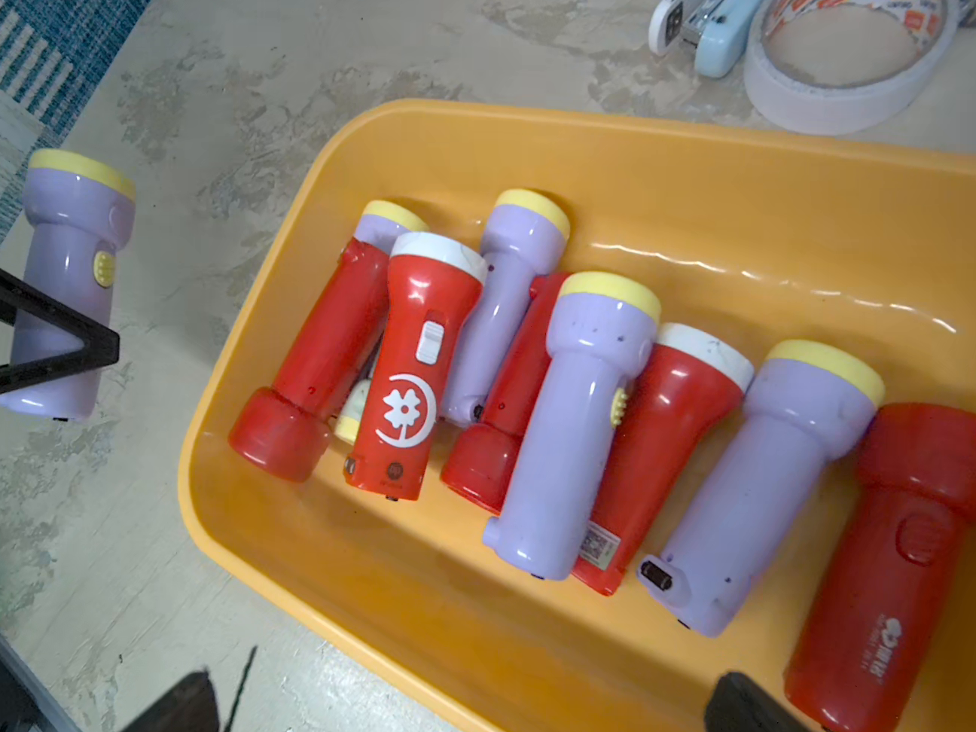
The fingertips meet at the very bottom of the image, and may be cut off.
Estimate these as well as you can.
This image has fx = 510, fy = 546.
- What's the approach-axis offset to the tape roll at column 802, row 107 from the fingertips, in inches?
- 9.8 in
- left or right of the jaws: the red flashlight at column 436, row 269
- Left
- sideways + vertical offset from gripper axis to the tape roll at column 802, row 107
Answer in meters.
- Right by 0.177 m and up by 0.107 m
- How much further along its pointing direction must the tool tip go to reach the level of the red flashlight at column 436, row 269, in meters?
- 0.179 m
